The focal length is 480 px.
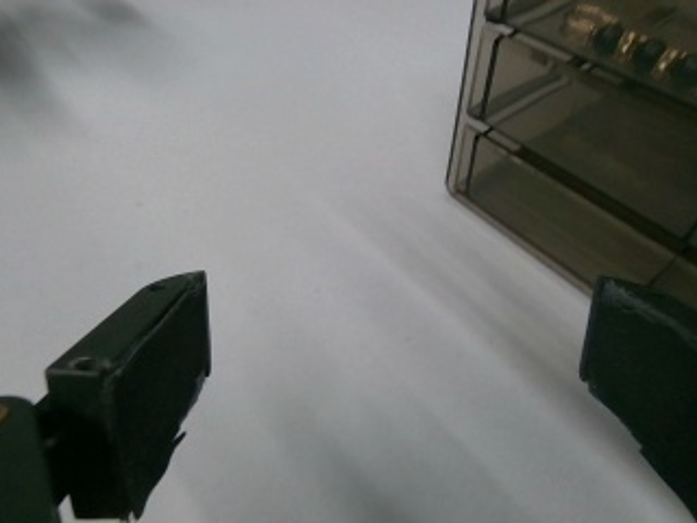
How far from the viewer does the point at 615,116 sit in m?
0.124

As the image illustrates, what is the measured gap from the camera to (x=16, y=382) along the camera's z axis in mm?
154

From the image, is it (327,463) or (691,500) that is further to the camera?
(327,463)

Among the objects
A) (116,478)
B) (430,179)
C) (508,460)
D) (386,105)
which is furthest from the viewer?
(386,105)

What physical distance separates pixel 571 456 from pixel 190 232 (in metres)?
0.154

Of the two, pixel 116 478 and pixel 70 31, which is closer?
pixel 116 478

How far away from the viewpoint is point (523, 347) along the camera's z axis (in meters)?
0.150

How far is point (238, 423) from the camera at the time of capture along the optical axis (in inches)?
5.53

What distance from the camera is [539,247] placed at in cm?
16.8

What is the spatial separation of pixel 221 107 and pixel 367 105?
76 millimetres

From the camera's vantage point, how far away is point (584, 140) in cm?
13.4

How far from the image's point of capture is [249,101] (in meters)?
0.248

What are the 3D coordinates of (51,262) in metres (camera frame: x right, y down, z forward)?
(-0.117, 0.000, 0.186)

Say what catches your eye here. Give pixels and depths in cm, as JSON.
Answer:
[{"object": "box", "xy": [652, 142], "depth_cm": 12.0}]

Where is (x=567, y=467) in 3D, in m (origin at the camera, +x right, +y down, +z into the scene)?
(0.059, 0.056, 0.127)

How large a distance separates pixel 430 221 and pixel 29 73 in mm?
263

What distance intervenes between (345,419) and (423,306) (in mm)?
47

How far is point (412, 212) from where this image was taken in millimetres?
190
